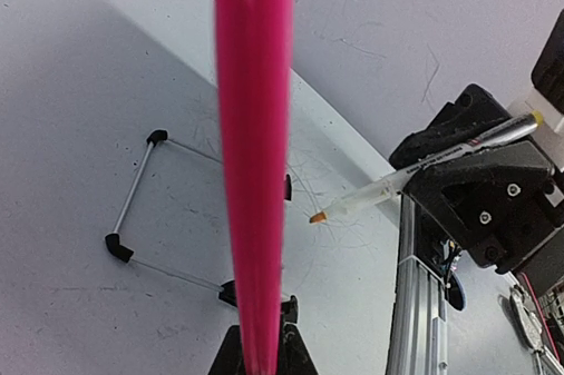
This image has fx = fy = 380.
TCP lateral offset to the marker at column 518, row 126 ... 129 mm right.
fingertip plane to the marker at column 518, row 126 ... 91 mm.
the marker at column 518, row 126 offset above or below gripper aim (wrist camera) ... 25 mm up.
